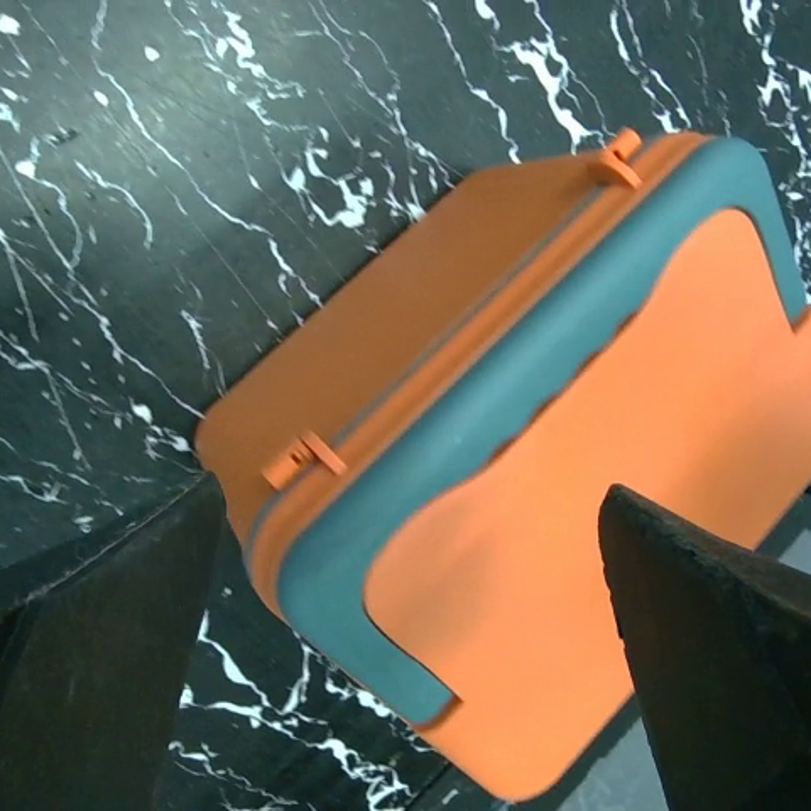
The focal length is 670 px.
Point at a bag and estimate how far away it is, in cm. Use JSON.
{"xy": [590, 321], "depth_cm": 19.6}
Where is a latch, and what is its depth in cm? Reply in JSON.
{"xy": [304, 448], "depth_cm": 19.1}
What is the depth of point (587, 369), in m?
0.198
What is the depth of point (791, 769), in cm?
7.3
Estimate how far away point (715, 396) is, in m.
0.227
